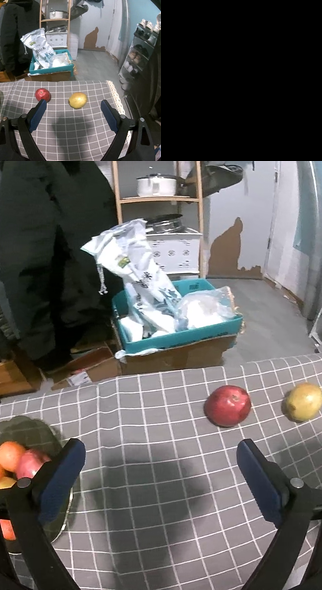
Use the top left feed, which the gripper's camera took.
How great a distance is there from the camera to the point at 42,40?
1.741 ft

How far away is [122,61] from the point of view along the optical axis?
125.3 cm

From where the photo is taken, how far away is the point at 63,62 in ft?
1.91

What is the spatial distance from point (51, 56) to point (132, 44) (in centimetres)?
101.7

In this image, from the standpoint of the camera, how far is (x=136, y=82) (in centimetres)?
64.9

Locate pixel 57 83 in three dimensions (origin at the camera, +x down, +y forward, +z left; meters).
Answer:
(0.016, 0.390, 0.118)

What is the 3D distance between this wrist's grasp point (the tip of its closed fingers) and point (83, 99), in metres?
0.18

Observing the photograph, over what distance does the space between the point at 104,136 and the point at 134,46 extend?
1.06 metres

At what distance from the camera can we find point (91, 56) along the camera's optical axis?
1477 mm

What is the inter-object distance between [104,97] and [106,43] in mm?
1670

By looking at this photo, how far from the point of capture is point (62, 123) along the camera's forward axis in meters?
0.28

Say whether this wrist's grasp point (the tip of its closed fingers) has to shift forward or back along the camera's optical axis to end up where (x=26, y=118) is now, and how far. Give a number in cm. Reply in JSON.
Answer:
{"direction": "back", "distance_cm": 7.1}

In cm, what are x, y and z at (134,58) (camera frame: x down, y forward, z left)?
(-28.2, 80.4, -72.4)

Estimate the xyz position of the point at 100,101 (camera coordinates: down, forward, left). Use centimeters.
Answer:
(10.6, 36.4, -10.3)

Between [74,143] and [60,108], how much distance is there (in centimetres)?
17.2

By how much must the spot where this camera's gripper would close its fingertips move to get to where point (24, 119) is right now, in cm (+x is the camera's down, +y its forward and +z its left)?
(0.5, -7.3, 4.7)

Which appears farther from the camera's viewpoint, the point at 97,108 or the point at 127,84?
the point at 127,84

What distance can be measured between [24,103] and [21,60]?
50.2cm

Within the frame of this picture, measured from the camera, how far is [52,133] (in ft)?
0.78

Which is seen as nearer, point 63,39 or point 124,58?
point 63,39

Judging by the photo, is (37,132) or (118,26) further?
(118,26)

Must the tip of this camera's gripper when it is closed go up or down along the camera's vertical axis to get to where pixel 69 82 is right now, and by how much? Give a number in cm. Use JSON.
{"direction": "up", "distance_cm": 2.6}

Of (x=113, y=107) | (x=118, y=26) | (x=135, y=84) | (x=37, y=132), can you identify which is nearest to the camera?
(x=37, y=132)

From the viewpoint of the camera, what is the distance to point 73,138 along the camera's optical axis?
0.774ft

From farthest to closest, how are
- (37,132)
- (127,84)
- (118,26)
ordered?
(118,26)
(127,84)
(37,132)

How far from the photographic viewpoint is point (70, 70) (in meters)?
0.59

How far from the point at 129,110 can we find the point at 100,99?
0.64 meters
